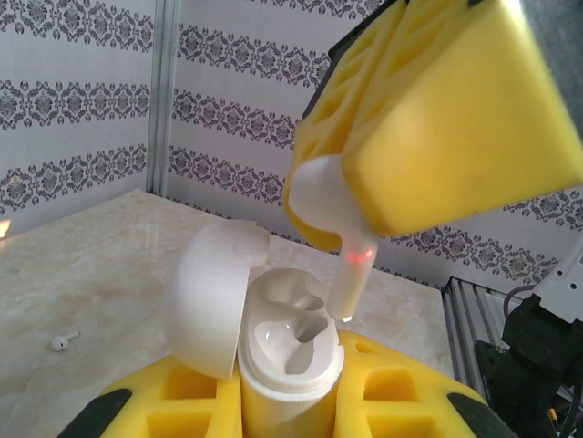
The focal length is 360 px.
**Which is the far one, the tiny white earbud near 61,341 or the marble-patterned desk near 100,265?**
The marble-patterned desk.

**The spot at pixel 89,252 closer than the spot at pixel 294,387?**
Nope.

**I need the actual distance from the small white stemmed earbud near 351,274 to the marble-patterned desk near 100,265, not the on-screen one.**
577mm.

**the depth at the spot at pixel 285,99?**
746mm.

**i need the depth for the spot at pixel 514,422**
425mm.

